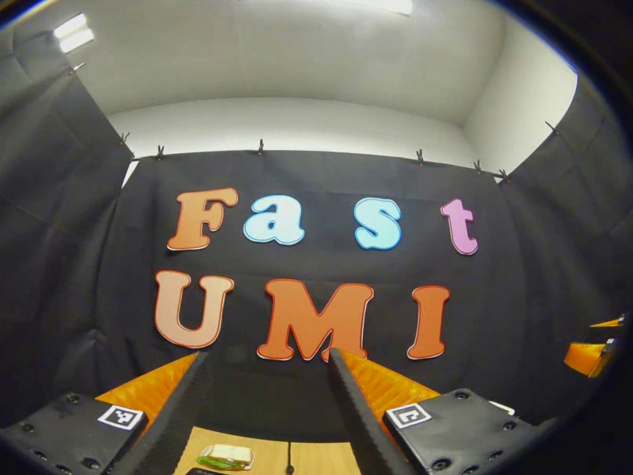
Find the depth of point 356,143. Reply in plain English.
It's about 1.815 m away.

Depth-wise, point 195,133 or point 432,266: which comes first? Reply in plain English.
Point 432,266 is nearer the lens.

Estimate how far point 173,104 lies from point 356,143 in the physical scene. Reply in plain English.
It comes to 1.994 m.

